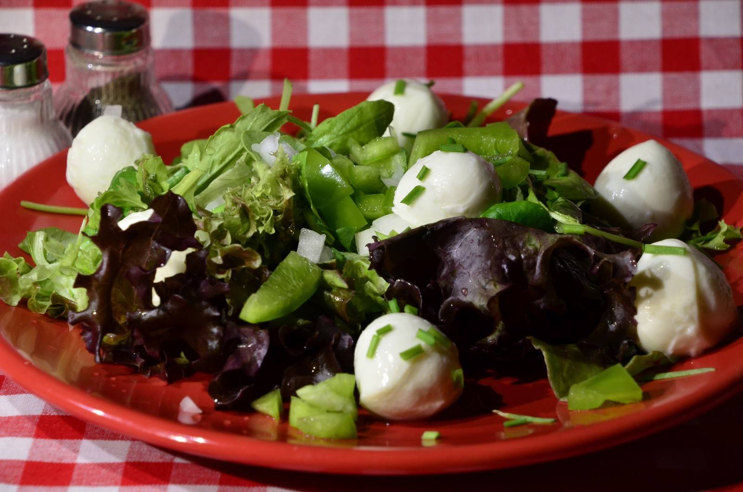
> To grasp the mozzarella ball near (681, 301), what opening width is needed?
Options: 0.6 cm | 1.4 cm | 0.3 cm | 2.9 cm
2.9 cm
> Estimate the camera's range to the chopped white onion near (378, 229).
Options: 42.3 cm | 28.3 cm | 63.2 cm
42.3 cm
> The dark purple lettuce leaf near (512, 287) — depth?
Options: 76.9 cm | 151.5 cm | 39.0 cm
39.0 cm
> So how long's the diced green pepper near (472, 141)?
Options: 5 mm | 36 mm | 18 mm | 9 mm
36 mm
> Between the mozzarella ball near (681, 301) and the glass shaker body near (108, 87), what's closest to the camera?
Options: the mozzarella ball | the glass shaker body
the mozzarella ball
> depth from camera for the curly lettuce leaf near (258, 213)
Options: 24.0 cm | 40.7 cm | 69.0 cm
40.7 cm
